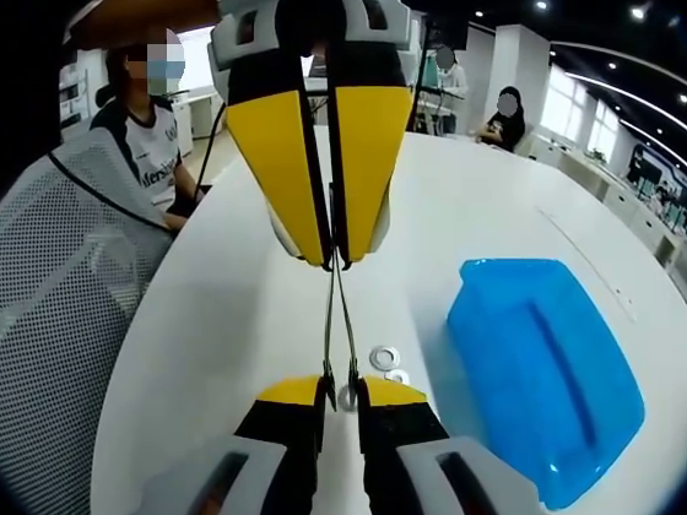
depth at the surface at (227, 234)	25.5 cm
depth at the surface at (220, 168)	240.1 cm
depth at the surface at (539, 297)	19.1 cm
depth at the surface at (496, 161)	61.2 cm
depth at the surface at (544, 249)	28.2 cm
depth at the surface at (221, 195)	32.4 cm
